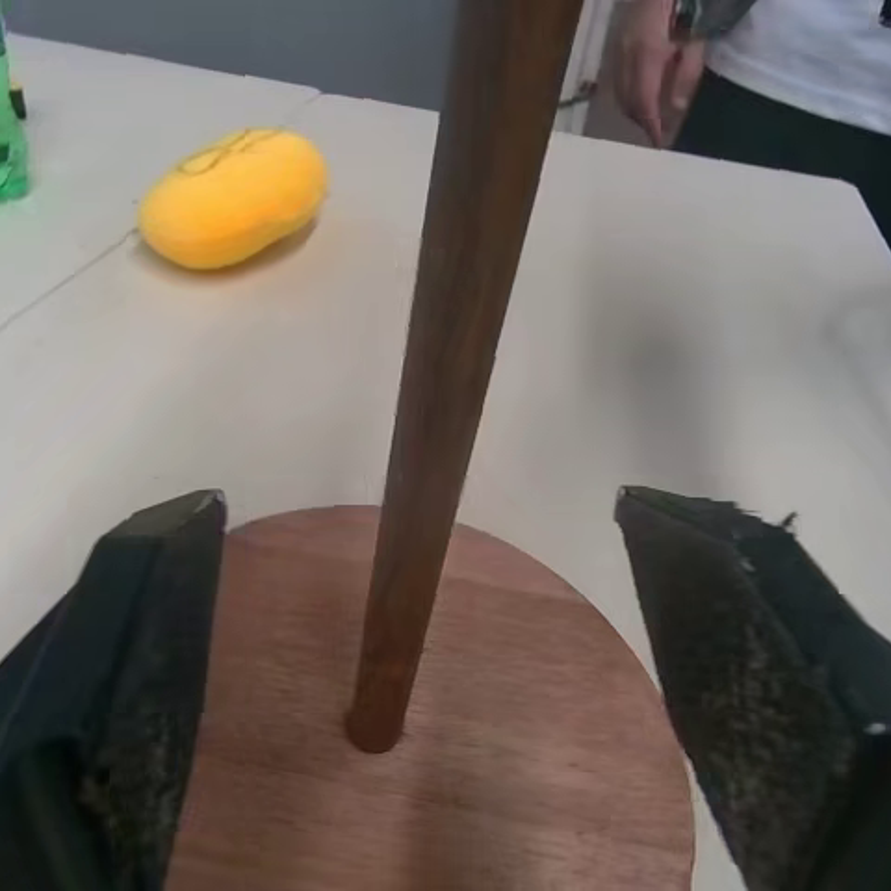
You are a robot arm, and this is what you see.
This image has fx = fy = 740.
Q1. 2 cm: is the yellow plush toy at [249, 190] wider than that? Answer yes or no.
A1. yes

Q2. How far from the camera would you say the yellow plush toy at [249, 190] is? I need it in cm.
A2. 33

